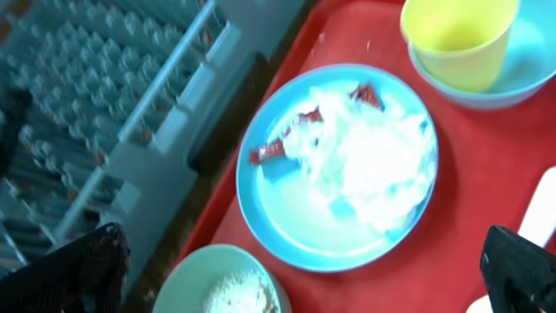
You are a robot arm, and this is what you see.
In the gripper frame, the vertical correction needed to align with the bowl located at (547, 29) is 0.7 centimetres up.
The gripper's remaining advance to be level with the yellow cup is 21.5 centimetres.
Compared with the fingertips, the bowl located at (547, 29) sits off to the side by 19.3 centimetres to the right.
